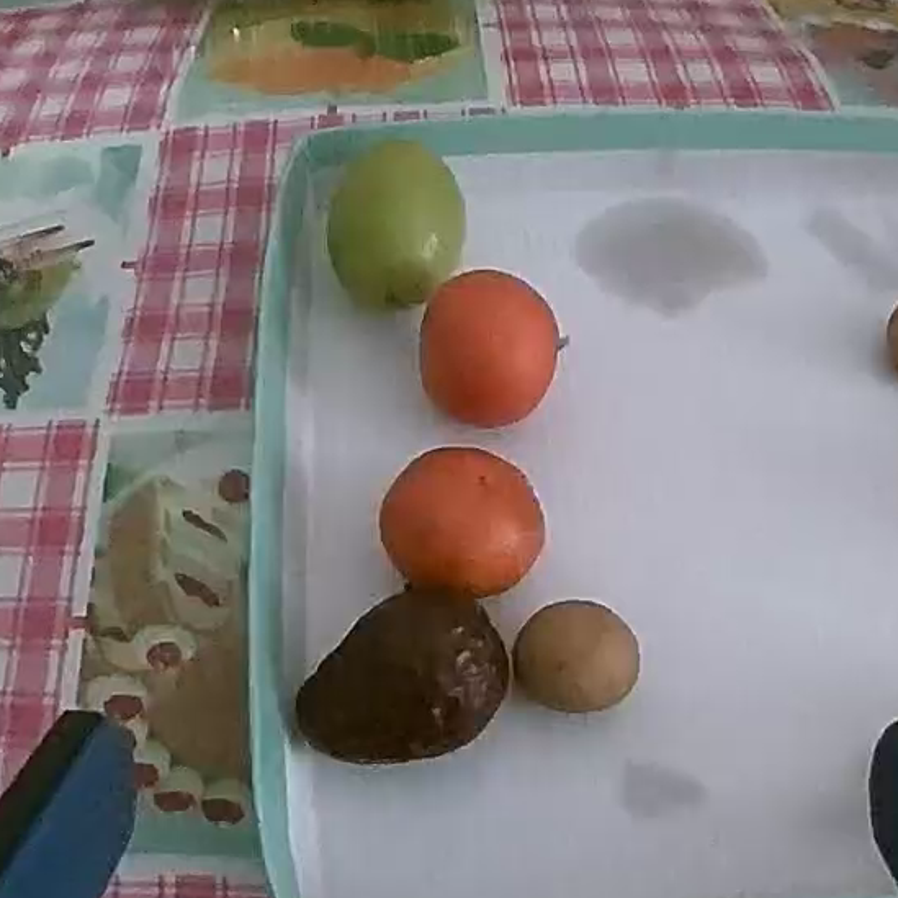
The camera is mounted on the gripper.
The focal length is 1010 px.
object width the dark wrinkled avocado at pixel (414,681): 4.3 cm
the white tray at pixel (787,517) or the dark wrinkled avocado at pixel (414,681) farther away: the white tray
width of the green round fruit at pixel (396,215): 3.7 cm
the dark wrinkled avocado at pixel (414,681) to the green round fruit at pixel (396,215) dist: 12.9 cm
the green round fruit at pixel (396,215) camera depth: 26.5 cm
